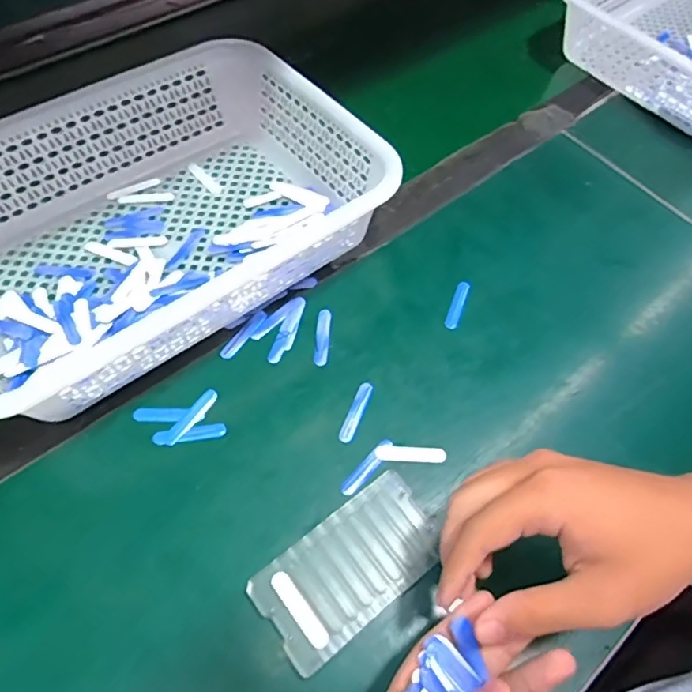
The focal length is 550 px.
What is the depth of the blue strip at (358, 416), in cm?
42.3
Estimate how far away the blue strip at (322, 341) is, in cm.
45.4
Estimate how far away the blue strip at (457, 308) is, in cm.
47.8
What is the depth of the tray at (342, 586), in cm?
36.0
